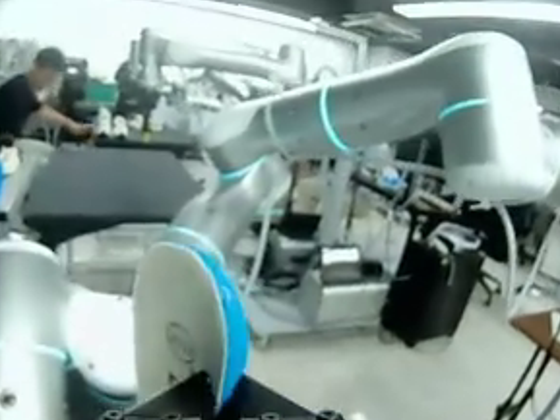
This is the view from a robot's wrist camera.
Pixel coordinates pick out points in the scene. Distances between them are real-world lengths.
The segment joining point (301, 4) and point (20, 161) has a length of 3.76 m.
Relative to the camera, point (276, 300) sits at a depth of 2.22 m.
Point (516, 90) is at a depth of 0.38 m.
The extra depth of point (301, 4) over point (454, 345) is 2.11 m.
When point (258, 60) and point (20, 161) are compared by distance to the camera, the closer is point (258, 60).
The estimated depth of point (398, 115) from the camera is 0.44 m.
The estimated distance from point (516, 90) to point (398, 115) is 0.14 m.
